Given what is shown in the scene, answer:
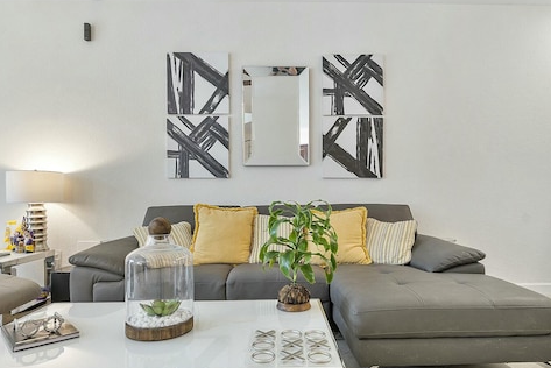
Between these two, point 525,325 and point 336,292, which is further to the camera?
point 336,292

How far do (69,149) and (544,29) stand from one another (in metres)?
4.35

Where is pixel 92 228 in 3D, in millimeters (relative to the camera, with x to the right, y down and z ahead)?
(-1578, 389, 3466)

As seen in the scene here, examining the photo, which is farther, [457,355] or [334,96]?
[334,96]

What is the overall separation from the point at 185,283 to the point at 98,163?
2.29 meters

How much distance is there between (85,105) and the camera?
3.48m

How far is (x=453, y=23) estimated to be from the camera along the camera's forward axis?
3435mm

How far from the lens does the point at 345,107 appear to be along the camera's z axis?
11.1 ft

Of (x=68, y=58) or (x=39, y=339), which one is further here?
(x=68, y=58)

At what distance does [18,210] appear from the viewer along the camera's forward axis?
351 centimetres

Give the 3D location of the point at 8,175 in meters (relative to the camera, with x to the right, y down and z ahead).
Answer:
(-2.01, -0.07, 3.05)

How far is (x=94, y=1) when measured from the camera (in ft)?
11.4

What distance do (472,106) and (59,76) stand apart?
3.63 m

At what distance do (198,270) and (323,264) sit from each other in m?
0.81

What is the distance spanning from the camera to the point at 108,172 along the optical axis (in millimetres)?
3465

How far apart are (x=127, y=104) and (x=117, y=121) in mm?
177

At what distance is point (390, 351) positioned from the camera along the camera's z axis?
5.86 feet

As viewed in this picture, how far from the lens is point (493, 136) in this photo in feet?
11.2

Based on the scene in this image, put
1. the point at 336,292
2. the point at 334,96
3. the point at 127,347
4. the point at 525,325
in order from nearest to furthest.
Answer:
the point at 127,347 < the point at 525,325 < the point at 336,292 < the point at 334,96

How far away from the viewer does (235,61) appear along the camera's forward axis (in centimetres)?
344

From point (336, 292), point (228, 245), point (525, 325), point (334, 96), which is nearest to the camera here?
point (525, 325)

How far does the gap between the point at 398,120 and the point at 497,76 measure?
0.99 metres

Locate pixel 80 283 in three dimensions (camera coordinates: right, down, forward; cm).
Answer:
(-119, 61, 246)
